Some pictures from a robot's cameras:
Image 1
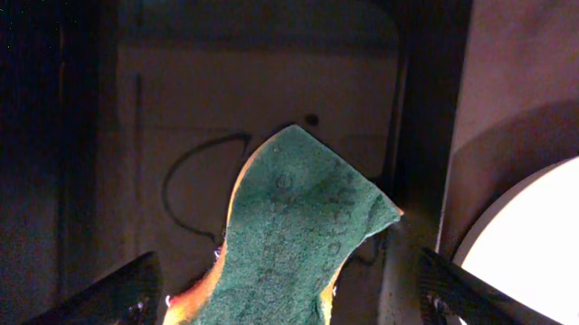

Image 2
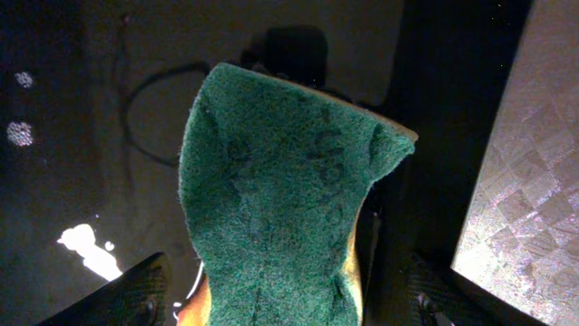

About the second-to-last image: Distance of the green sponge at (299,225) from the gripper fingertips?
3.7 cm
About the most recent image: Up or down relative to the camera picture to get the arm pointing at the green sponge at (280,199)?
Up
